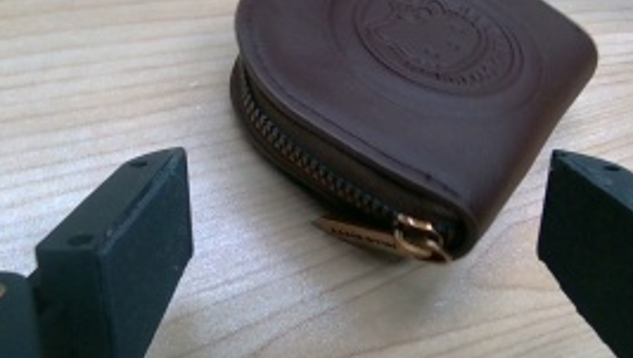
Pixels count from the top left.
Checking: how far is the brown zip pouch near (x=408, y=69) from my camera right now?
Answer:
13cm
Tell me the distance between the camera and the spot at (x=593, y=67).
Answer:
16cm
What's the depth to the spot at (x=43, y=103)?
Answer:
14cm
So how far is the spot at (x=226, y=174) from the brown zip pouch near (x=408, y=69)?
Answer:
6cm
Quick sanity check: the spot at (x=323, y=15) more than 30cm out from the camera? (Y/N)
Answer:
N
Check whether the distance from the camera to the spot at (x=551, y=333) is below 30cm. (Y/N)
Answer:
Y
Find the distance between the spot at (x=226, y=174) and the camera.
Answer:
14cm
